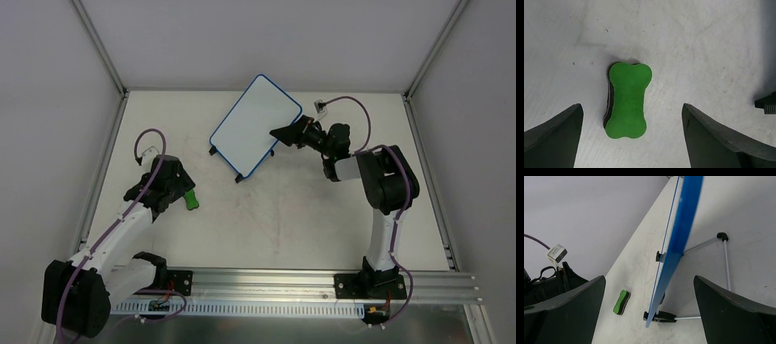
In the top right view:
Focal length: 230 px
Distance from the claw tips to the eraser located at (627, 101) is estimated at 0.06 meters.
